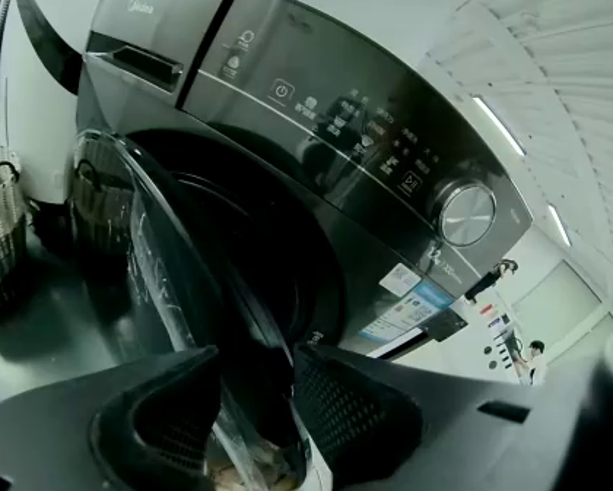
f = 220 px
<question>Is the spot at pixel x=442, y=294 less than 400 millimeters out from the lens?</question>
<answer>Yes.</answer>
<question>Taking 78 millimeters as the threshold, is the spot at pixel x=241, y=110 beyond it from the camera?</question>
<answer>Yes.</answer>
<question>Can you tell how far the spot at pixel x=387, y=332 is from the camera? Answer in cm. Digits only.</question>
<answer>29.9</answer>
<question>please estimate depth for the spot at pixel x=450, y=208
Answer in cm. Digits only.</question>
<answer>18.7</answer>
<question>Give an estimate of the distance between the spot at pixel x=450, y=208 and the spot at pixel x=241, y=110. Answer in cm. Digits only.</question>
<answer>20.4</answer>
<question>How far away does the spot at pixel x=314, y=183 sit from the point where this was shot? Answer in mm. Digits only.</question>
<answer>202</answer>
